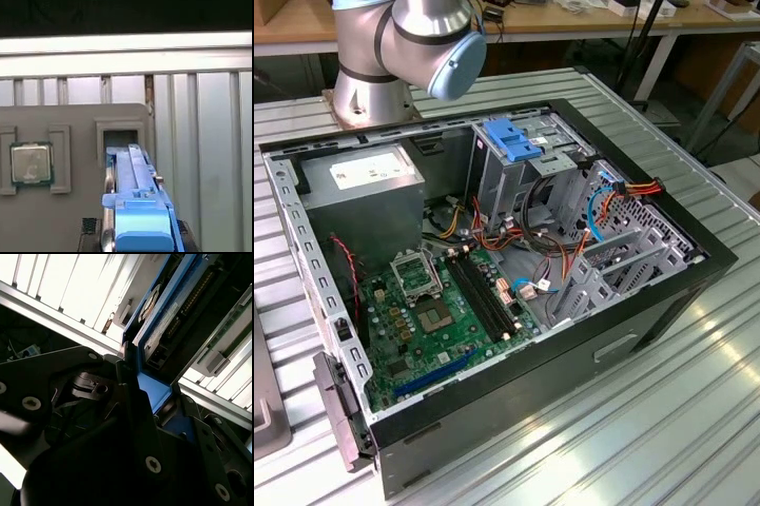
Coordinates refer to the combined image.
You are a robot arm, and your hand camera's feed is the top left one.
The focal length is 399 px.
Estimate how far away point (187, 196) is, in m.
0.367
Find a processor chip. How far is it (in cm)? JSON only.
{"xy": [32, 165], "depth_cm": 34.1}
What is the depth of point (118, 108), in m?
0.358
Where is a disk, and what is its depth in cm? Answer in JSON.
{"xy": [141, 218], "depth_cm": 12.8}
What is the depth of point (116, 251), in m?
0.121
